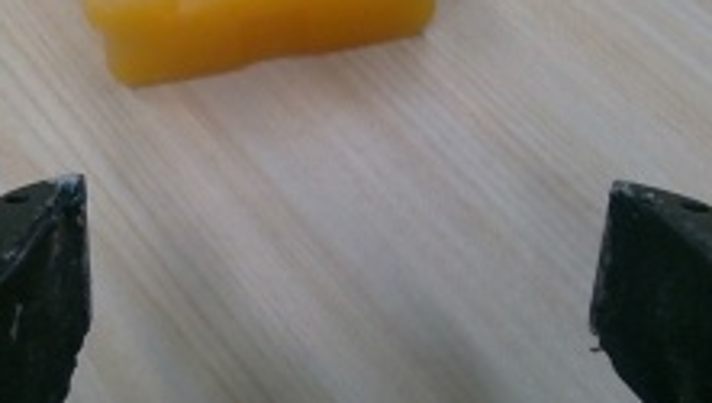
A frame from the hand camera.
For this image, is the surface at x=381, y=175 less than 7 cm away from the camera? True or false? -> false
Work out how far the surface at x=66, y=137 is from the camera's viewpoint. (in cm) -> It's about 14.1 cm away.
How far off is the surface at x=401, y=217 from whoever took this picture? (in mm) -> 142 mm from the camera.
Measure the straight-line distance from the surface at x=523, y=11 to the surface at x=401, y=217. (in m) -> My estimate is 0.058 m.
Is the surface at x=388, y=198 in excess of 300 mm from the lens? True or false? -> false
